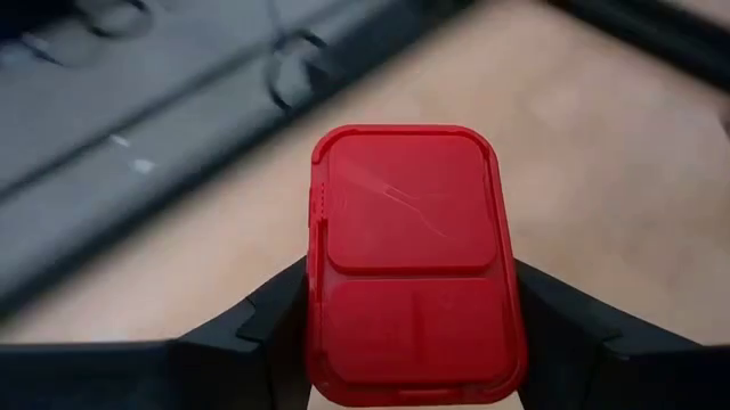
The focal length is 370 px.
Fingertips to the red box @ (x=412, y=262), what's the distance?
That's about 0.027 meters.

